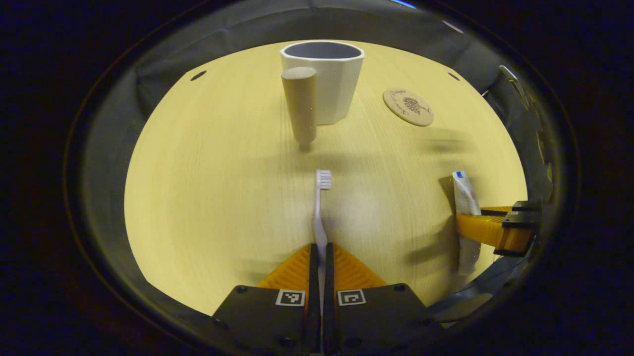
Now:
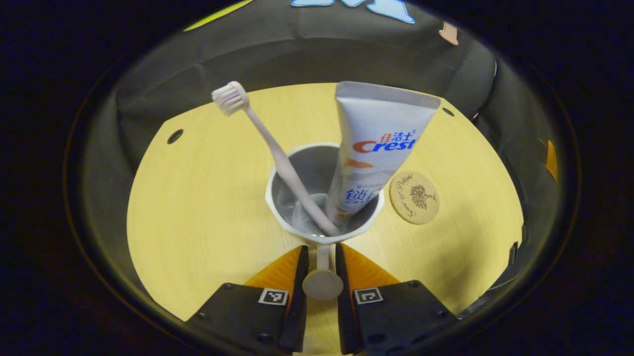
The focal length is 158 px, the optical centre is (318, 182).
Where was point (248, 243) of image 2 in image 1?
[256, 115]
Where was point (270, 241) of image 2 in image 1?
[275, 112]
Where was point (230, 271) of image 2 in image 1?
[231, 138]
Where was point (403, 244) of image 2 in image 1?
[397, 131]
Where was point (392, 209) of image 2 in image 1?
[385, 105]
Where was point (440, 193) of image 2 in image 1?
[434, 111]
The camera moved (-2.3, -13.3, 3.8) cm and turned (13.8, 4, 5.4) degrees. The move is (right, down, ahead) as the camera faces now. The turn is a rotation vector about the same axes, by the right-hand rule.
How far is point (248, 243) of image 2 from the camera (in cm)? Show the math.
In image 1: (256, 115)
Lens distortion: too large to triangulate
Depth ≈ 16.4 cm
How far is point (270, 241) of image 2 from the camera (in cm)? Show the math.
In image 1: (275, 112)
Lens distortion: too large to triangulate
Depth ≈ 16.9 cm
